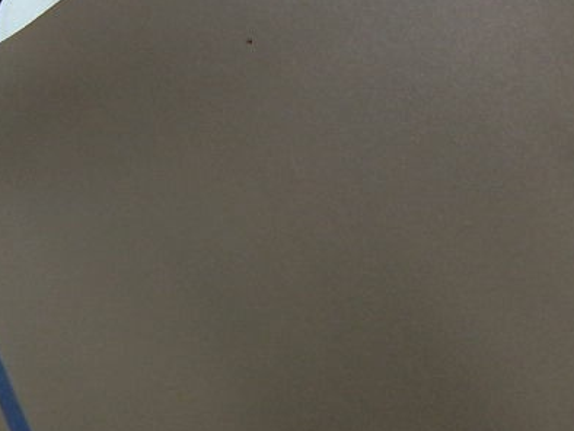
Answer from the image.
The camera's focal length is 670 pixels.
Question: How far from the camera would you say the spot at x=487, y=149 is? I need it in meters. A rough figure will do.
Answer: About 0.27 meters

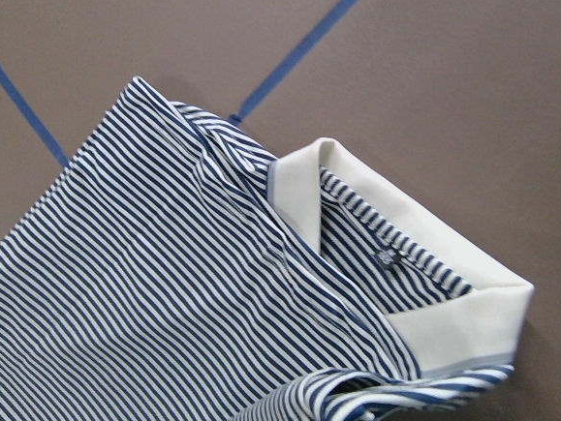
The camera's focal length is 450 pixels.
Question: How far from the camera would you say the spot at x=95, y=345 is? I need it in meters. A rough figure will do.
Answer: About 0.34 meters

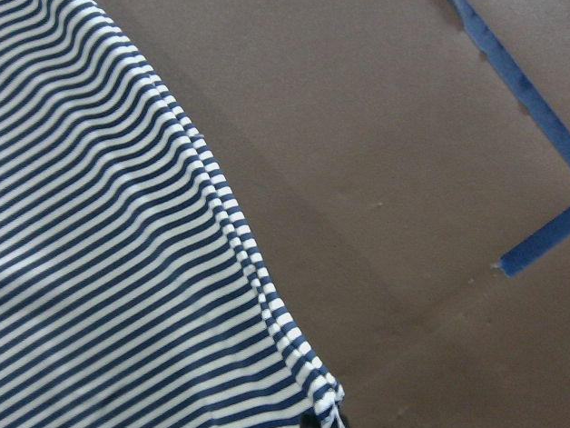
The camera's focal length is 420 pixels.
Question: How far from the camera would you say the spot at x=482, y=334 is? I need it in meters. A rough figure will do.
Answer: About 0.19 meters

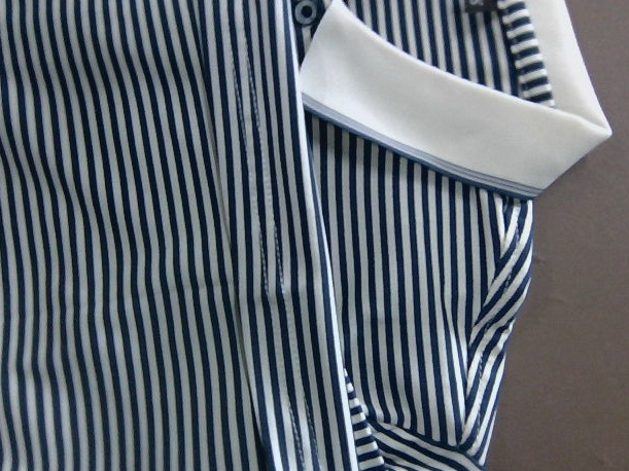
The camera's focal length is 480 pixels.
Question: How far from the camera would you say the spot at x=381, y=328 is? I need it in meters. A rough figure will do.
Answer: About 0.20 meters

